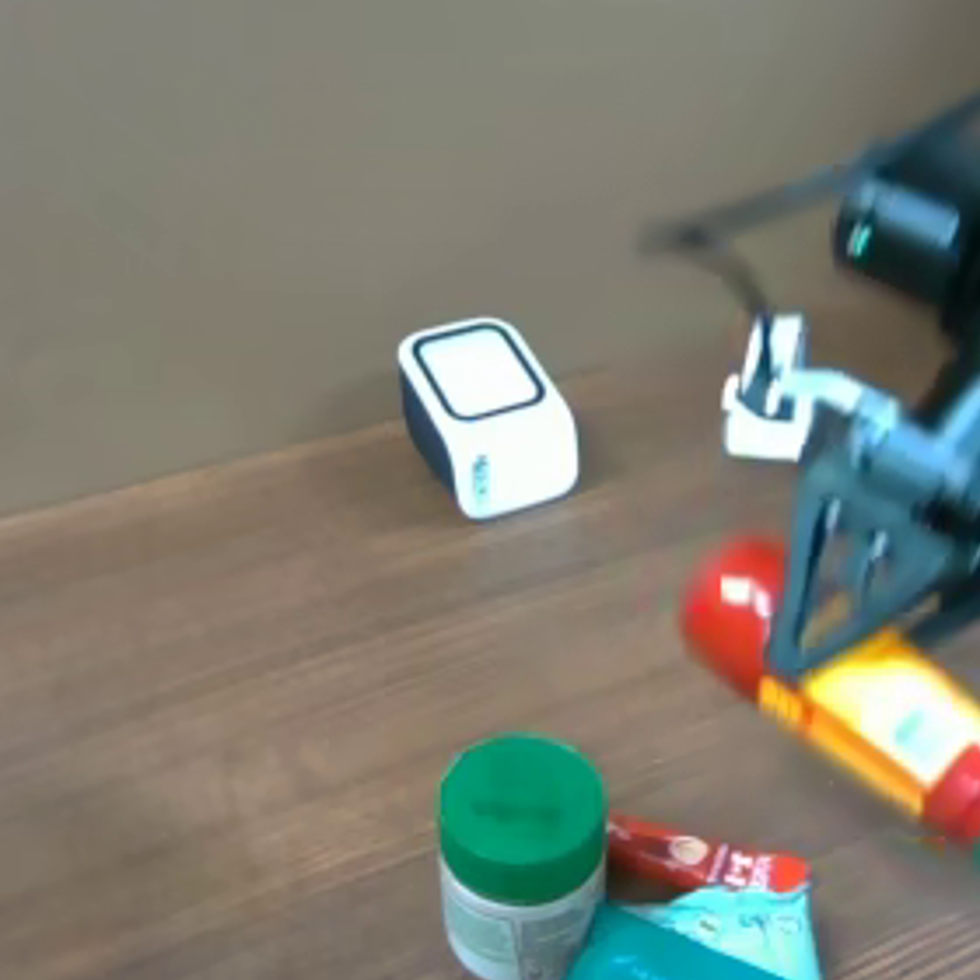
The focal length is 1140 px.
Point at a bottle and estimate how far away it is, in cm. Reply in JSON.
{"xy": [883, 708], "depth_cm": 41.6}
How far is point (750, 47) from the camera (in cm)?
83.7
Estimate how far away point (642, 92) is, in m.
0.817
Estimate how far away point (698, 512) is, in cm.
73.8
